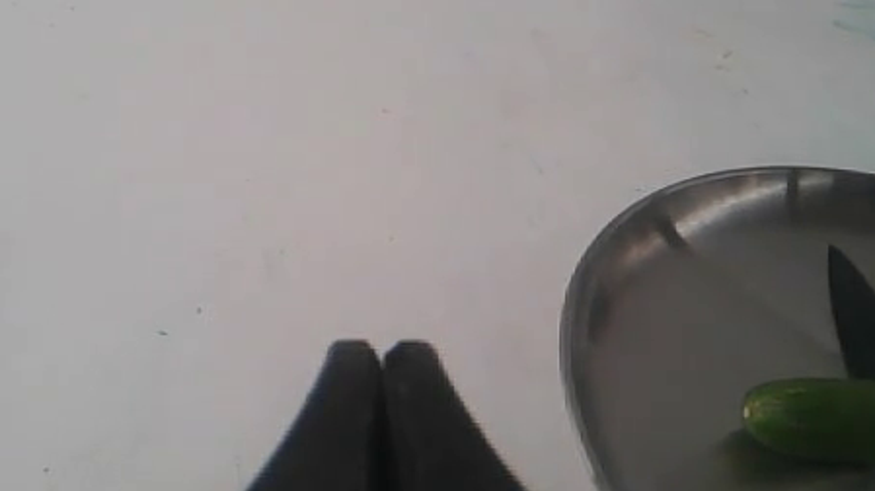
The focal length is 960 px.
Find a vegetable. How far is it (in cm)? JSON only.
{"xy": [823, 417], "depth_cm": 29.7}
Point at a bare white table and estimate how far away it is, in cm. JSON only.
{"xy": [139, 121], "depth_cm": 43.2}
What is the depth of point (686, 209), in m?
0.390
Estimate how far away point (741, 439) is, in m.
0.310
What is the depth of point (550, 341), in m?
0.338
